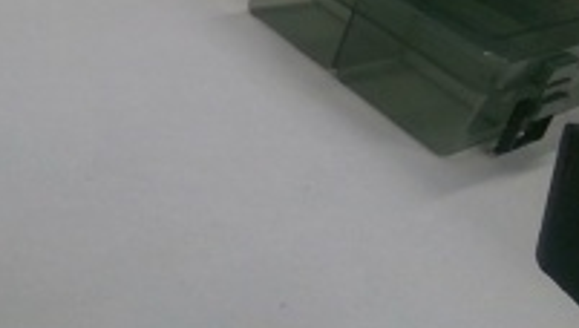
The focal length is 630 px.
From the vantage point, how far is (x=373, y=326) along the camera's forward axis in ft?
0.587

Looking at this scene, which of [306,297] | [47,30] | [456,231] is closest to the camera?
[306,297]

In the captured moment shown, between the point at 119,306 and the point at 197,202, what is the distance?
0.048 m

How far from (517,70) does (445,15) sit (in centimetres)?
3.3

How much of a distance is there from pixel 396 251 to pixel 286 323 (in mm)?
51

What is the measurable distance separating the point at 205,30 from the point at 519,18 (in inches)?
5.19

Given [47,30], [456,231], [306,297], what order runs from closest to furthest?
[306,297], [456,231], [47,30]

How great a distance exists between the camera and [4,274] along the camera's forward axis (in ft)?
0.499

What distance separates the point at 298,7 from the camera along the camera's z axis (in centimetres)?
28.6

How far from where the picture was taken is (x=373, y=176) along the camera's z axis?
234 mm

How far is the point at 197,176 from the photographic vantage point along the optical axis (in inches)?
8.08

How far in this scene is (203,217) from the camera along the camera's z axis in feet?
0.627

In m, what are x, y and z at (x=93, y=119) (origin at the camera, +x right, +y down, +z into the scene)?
(-0.069, -0.016, 0.212)

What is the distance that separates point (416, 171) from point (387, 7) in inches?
2.53

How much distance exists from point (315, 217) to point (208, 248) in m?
0.041

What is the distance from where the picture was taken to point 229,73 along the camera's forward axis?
0.860 feet

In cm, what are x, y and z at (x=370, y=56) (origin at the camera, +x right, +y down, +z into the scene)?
(3.2, -4.4, 26.4)

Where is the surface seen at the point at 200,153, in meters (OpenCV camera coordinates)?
(-0.031, -0.003, 0.215)

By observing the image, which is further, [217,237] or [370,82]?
[370,82]

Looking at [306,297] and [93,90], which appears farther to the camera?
[93,90]

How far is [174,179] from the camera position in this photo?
0.656 ft

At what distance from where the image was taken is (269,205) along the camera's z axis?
8.08 inches
